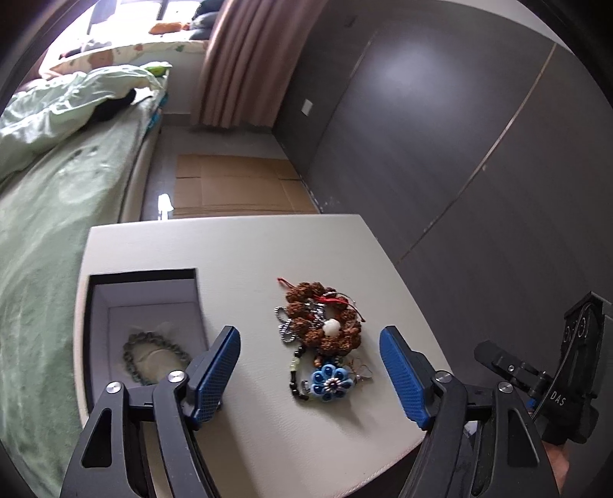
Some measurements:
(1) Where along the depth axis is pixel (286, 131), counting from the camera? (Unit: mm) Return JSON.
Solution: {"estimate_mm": 1364}
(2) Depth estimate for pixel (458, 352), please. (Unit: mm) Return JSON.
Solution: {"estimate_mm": 569}
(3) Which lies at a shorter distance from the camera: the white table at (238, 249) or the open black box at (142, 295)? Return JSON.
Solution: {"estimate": "open black box"}
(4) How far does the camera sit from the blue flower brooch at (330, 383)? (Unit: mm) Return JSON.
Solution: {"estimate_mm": 196}
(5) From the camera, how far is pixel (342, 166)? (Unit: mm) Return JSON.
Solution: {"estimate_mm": 951}
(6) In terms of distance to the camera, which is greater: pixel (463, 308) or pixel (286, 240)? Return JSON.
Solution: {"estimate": "pixel (463, 308)"}
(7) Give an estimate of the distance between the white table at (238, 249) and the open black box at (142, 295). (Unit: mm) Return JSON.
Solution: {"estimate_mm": 131}
